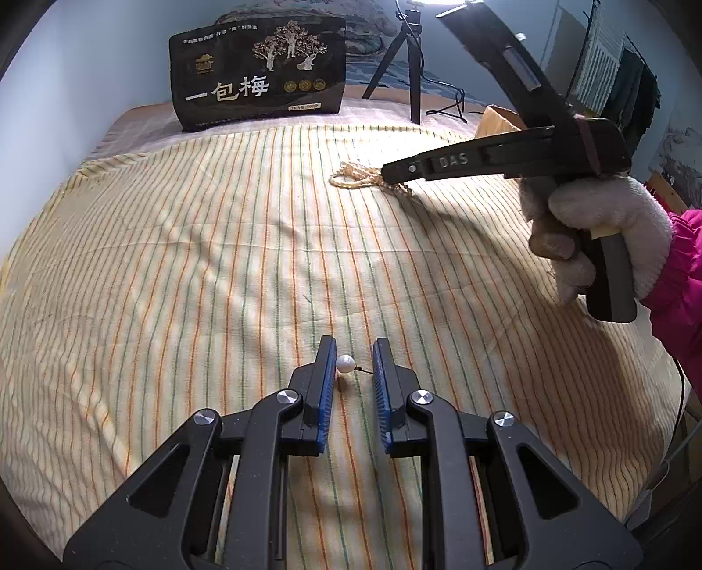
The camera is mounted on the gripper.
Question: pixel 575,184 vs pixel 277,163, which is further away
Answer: pixel 277,163

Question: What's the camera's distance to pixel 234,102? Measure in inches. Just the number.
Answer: 11.0

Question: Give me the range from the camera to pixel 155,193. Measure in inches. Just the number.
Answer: 7.3

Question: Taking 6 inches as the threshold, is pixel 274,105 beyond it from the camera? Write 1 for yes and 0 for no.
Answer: 1

